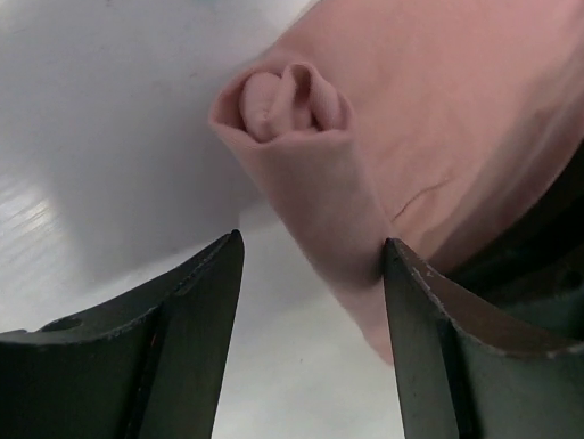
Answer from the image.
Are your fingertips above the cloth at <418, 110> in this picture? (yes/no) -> No.
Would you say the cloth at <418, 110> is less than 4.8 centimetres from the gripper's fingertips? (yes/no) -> No.
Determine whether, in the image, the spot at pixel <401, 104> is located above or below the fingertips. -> Above.
